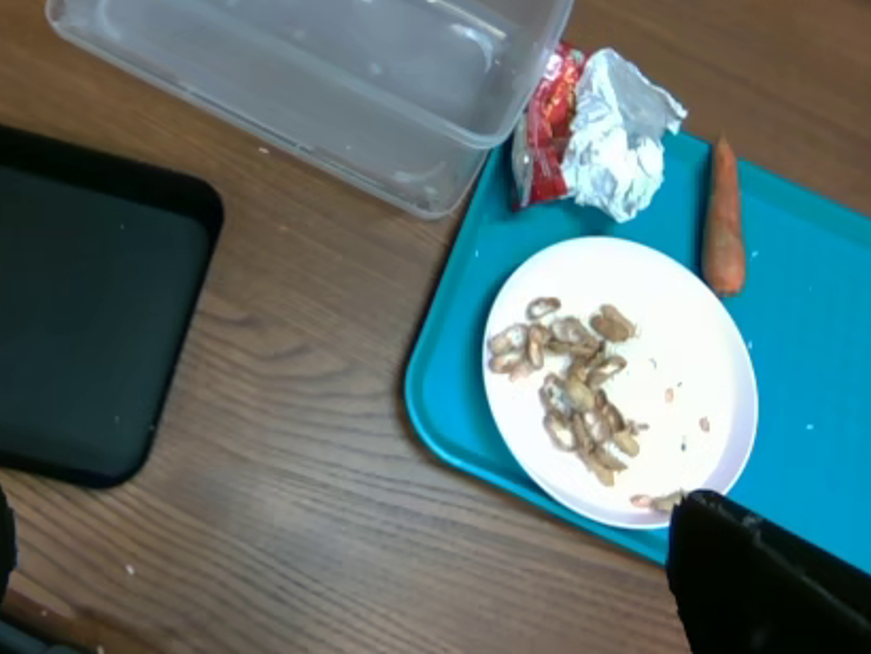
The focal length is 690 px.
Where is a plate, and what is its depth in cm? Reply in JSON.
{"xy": [685, 387], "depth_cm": 45.1}
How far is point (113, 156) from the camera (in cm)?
42.7
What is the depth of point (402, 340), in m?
0.44
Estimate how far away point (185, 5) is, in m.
0.38
